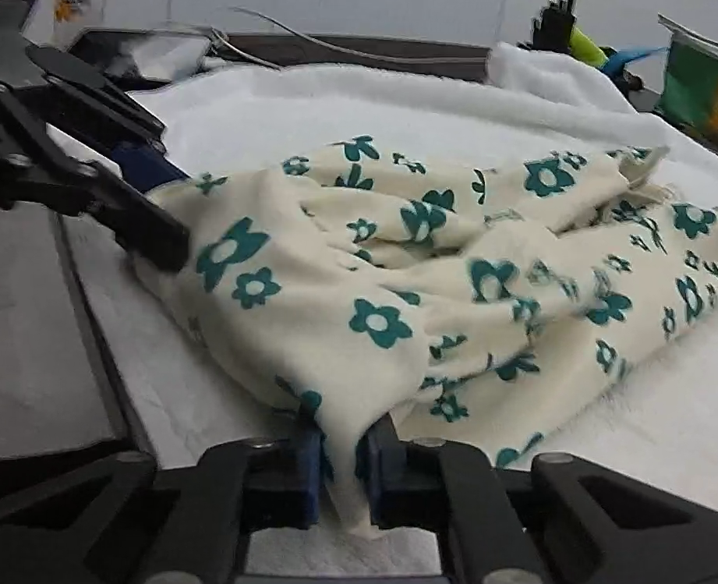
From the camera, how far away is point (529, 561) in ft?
0.21

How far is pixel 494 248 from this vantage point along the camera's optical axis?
205 millimetres

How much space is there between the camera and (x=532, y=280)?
0.20 m

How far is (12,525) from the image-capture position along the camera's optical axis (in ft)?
0.20

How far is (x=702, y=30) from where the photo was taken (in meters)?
2.25

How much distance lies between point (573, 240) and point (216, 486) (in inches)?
7.63

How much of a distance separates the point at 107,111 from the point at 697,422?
0.30 metres

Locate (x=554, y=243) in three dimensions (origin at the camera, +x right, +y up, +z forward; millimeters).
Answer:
(78, 19, 221)

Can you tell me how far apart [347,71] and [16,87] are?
36.0cm

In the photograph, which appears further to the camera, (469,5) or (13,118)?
(469,5)

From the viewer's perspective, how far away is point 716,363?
0.25 m

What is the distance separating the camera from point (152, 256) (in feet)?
0.66

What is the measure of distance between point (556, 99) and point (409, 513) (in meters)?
0.58

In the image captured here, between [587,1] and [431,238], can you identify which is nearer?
[431,238]

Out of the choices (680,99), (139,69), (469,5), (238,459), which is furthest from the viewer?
(469,5)

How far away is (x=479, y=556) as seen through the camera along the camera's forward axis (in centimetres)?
6.5

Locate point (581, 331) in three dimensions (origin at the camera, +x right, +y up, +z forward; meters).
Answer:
(0.079, -0.014, 0.196)

